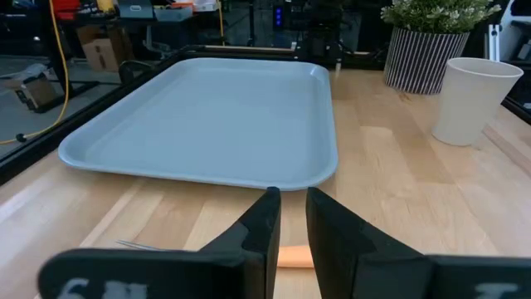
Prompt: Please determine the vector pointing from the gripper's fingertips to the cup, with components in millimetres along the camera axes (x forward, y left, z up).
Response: (221, -254, 109)

